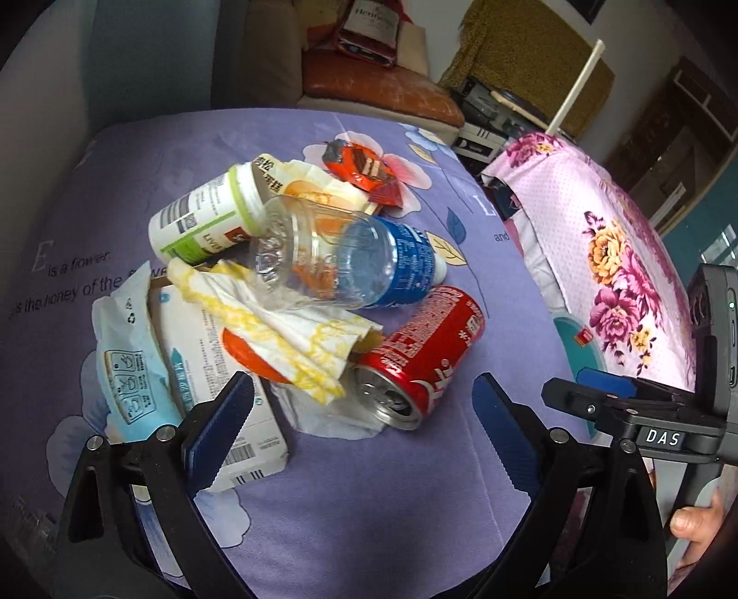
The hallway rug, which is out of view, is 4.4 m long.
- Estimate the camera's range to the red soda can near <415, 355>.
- Roughly 15.2 cm.
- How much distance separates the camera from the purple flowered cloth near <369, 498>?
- Roughly 15.5 cm.
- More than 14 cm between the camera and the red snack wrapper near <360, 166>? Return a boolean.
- True
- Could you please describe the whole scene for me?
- A pile of used packaging, including a clear plastic bottle, a red can, a white and green container, a white box and several wrappers, lies on a purple floral cloth. Black gripper jaws reach in from the bottom of the view, and another gripper held by a hand is visible at the right. Behind the cloth are a brown leather-like seat and a pink cover with a flower print.
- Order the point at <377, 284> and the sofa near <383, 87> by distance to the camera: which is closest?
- The point at <377, 284>.
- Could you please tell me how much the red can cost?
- I'm sorry, but I can't tell its price from the photo.
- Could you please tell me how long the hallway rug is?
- The hallway rug is 4.4 m long.
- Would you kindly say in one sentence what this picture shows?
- It shows assorted empty packaging and wrappers heaped on a purple floral cloth, with gripper jaws in the foreground.
